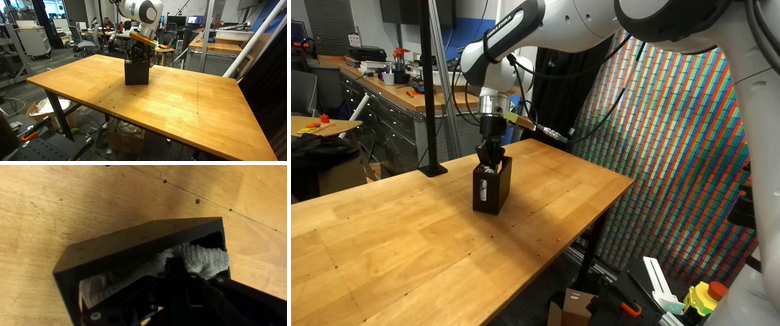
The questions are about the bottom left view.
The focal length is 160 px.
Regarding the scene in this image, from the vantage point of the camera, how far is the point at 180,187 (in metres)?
0.27

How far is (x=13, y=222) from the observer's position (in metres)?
0.20

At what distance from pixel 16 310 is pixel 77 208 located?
153 mm

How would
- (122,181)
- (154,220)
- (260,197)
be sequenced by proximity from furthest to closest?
(260,197) → (154,220) → (122,181)

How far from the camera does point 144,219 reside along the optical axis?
0.26 metres

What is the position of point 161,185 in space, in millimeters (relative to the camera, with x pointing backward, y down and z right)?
(-257, -96, 26)

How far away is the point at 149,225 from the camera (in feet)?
0.72

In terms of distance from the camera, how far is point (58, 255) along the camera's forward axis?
21.9cm

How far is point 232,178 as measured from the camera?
1.002 ft

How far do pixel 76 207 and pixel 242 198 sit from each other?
0.30m

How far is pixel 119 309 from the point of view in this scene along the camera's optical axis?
0.09m

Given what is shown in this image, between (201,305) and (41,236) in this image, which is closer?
(201,305)

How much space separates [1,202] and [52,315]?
0.15 m

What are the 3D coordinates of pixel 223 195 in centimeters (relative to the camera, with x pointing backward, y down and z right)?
(-30.4, -9.5, 14.7)

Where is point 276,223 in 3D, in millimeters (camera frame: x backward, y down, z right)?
(-367, -50, 294)

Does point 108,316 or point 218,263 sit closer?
point 108,316

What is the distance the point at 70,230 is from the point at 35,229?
40 mm

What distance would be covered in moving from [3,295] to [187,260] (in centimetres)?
22.5

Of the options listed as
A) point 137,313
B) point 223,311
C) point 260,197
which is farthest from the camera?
point 260,197

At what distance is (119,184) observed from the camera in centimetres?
23.5

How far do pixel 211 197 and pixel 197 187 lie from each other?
3.6 cm

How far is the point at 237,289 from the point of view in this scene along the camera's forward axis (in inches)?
4.29

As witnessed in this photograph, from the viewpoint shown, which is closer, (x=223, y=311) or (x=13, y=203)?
(x=223, y=311)
